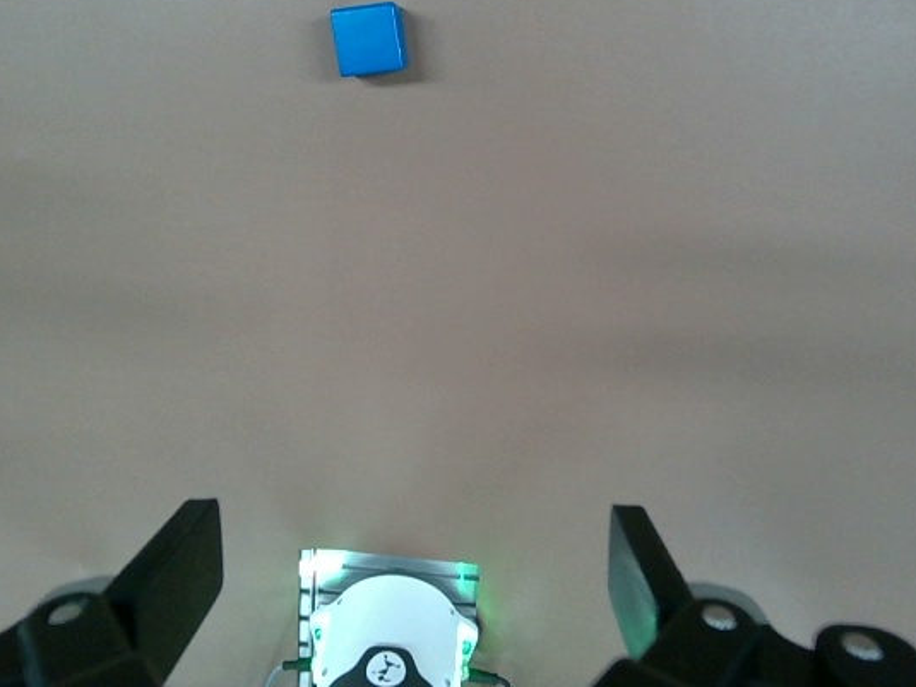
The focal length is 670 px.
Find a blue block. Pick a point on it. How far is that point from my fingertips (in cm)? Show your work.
Where the fingertips would meet: at (422, 519), depth ~ 16.4 cm
Blue block: at (368, 31), depth ~ 50.7 cm
Ahead = object depth - fingertip depth = 50.7 - 16.4 = 34.3 cm
Right of the fingertips ~ -6.4 cm
Down from the fingertips ~ -24.9 cm
Distance = sqrt(ahead**2 + right**2 + down**2) = sqrt(34.3**2 + (-6.4)**2 + (-24.9)**2) = 42.9 cm
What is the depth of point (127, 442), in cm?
67.9
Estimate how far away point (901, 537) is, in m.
0.705
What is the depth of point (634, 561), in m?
0.126
